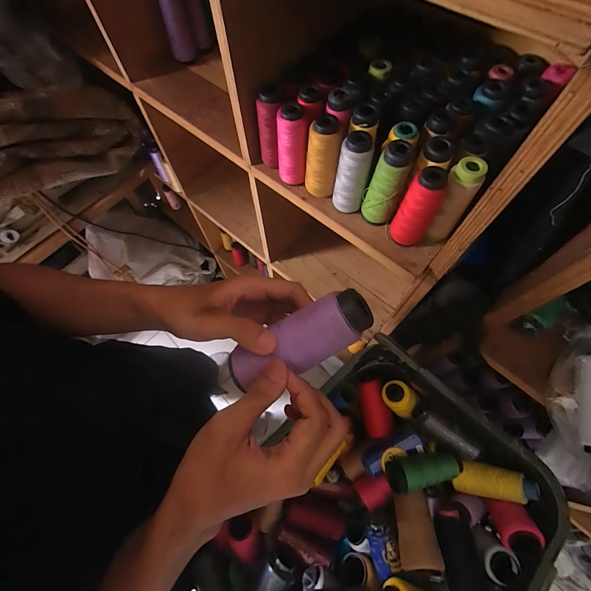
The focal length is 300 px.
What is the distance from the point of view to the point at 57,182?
2.091 ft

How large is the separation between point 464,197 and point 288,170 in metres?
0.24

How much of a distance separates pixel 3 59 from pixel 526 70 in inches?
34.83

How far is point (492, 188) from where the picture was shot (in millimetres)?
281

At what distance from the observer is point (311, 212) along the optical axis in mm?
472

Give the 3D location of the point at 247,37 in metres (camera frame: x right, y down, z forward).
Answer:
(-0.057, -0.304, 0.351)

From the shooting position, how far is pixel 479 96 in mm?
387

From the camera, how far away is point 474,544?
464 millimetres

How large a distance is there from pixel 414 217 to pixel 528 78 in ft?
0.77

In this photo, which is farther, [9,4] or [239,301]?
[9,4]

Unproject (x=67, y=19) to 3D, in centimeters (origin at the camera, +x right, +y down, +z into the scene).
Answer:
(-47.6, -57.7, 61.4)

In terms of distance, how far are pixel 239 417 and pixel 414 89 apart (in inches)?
17.37

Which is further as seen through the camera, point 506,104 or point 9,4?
point 9,4

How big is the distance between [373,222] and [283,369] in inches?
11.73

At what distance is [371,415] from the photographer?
556 millimetres

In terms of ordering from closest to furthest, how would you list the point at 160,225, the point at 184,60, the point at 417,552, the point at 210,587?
1. the point at 417,552
2. the point at 210,587
3. the point at 184,60
4. the point at 160,225

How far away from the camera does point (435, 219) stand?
39.7 centimetres

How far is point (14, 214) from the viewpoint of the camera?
0.71 meters

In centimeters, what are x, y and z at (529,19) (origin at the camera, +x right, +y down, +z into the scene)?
(13.2, -15.6, 17.1)

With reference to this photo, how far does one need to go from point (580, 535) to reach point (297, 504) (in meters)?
0.65

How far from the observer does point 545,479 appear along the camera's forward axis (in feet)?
1.46

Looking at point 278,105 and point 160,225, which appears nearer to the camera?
point 278,105

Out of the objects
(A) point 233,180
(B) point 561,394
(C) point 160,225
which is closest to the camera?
(B) point 561,394
